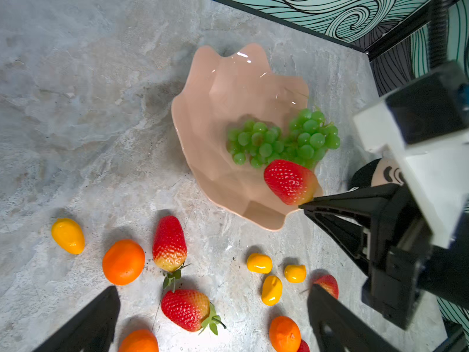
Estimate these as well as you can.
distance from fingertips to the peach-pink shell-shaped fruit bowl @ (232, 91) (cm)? 29.3
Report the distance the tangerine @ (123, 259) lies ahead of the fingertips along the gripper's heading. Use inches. 3.4
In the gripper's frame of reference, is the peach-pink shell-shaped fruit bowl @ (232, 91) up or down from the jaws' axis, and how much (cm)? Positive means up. 6.4
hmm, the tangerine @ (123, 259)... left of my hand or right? left
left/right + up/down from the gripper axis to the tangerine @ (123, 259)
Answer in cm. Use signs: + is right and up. -9.5, -7.4
